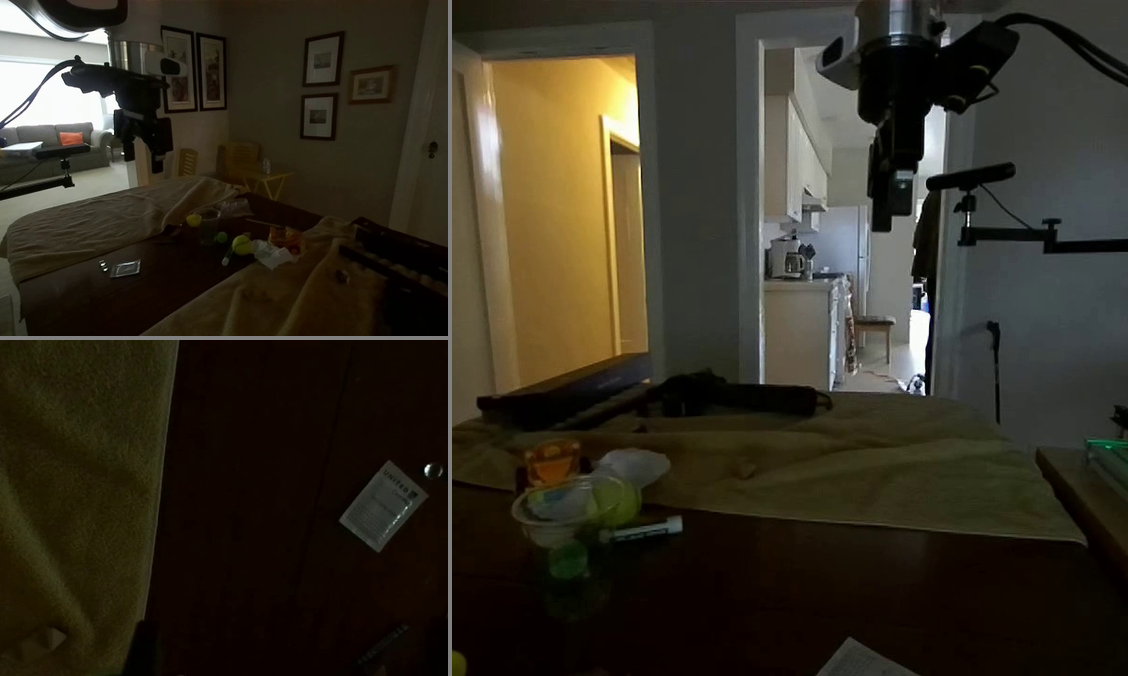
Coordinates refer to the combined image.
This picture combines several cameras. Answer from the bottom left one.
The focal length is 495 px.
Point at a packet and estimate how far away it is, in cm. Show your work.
Location: (382, 506)
Edges: (357, 536), (409, 477)
Size in pixels = √((409 − 357)² + (536 − 477)²) = 79 px
Physical size ≈ 7.7 cm
Depth = focal length × physical size / size in pixels = 495 × 7.7 / 79 = 48.2 cm
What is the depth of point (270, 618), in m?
0.56
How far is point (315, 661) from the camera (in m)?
0.58
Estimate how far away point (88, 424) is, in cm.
44.1
